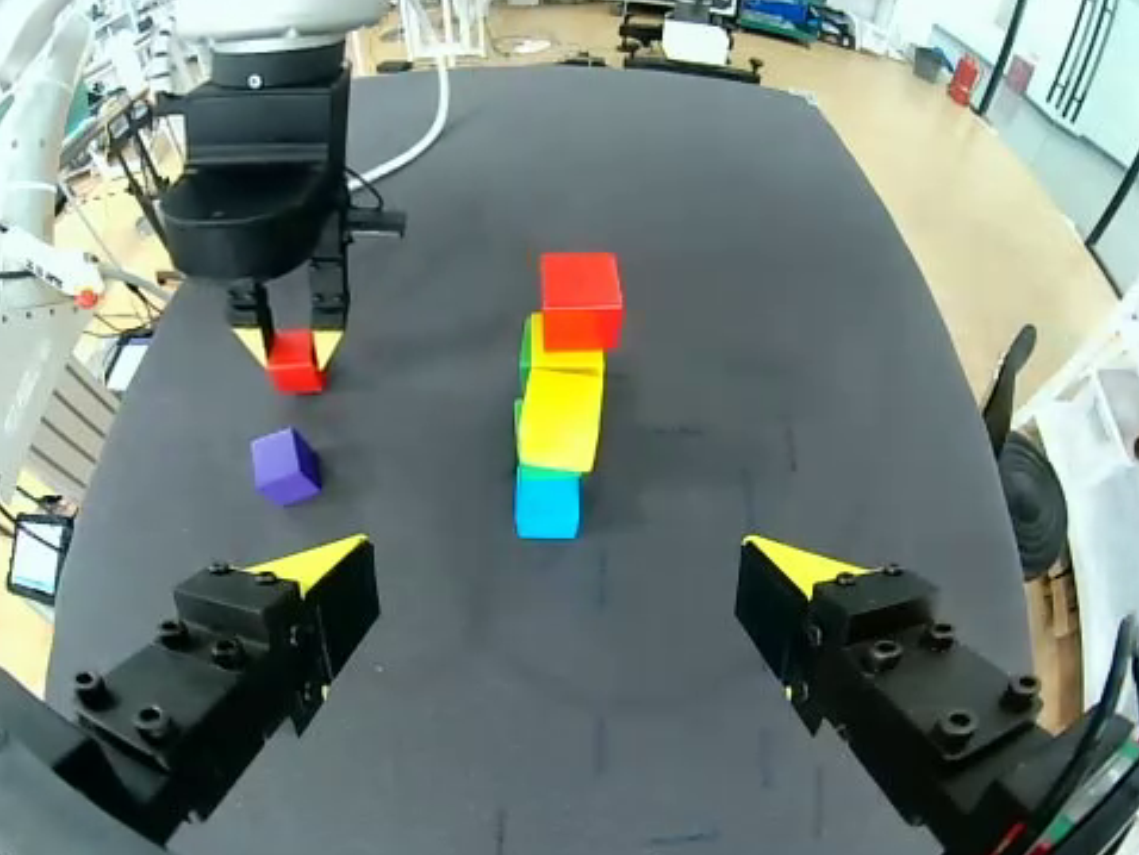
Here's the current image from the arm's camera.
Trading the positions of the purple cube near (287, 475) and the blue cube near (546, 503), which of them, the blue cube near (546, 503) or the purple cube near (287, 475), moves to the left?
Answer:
The blue cube.
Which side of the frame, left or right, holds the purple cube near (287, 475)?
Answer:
Left.
